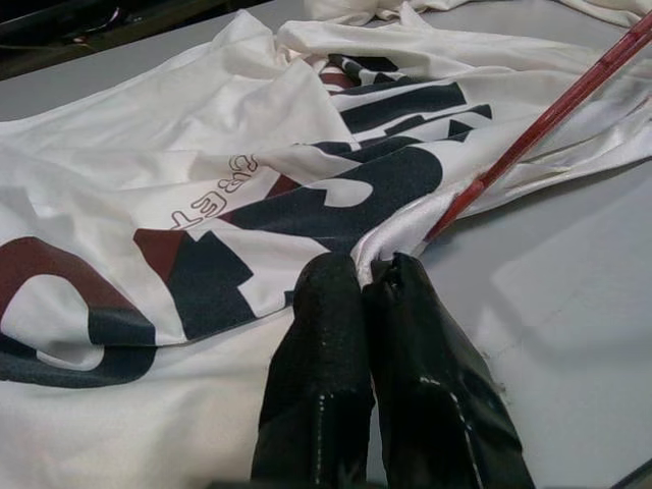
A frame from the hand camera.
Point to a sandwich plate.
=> I can't see the sandwich plate here.
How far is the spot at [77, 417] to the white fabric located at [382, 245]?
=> 10.6 cm
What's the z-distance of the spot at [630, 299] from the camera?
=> 15.4 cm
